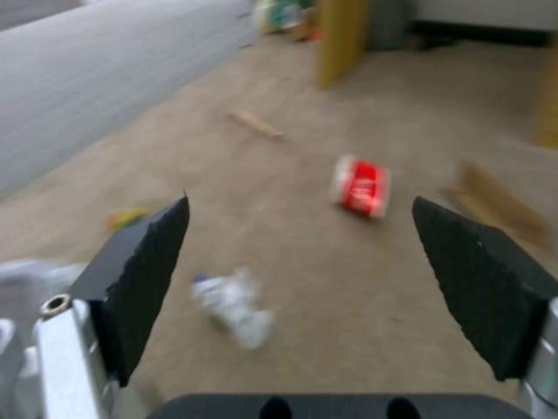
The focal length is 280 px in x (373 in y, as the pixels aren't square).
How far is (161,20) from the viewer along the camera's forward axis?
2.06 metres

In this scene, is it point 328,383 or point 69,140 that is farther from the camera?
point 69,140

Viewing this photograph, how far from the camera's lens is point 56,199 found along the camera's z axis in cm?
82.8

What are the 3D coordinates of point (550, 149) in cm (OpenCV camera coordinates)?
(72.4, -11.6, 74.2)

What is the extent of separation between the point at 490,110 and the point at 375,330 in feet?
2.49

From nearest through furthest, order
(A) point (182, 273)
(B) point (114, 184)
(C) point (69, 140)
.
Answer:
(A) point (182, 273) → (B) point (114, 184) → (C) point (69, 140)

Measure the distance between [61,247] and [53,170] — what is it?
1.132 feet

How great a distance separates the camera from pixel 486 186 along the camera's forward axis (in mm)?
616

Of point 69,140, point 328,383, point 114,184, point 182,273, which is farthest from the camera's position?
point 69,140

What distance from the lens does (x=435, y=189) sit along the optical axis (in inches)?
27.50

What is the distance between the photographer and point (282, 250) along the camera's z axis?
63.1cm

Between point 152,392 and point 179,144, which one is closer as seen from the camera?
point 152,392

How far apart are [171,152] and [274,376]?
0.67 metres

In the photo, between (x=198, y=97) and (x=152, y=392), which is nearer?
(x=152, y=392)

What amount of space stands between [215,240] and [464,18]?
132.5cm

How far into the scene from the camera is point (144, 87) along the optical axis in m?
1.31

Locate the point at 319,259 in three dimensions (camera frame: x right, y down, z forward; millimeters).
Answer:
(87, 83, 605)

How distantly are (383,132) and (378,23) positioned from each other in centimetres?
58.5

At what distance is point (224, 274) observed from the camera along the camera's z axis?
0.61m

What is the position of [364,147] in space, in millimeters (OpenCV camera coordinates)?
(255, -135, 838)

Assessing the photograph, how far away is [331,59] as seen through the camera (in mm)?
1075

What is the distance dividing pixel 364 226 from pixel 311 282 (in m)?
0.17

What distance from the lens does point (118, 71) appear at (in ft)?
4.85
